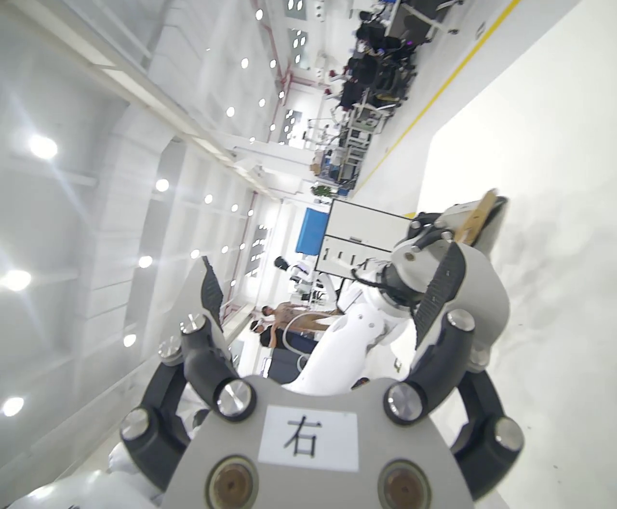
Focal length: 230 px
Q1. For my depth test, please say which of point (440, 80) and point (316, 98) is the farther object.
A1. Point (316, 98)

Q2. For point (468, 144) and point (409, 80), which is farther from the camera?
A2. Point (409, 80)

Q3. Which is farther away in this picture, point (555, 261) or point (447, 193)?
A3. Point (447, 193)

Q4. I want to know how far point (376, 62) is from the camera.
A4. 3.84 m

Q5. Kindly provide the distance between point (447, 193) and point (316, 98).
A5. 6.87 m

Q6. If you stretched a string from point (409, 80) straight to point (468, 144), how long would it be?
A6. 4.71 m

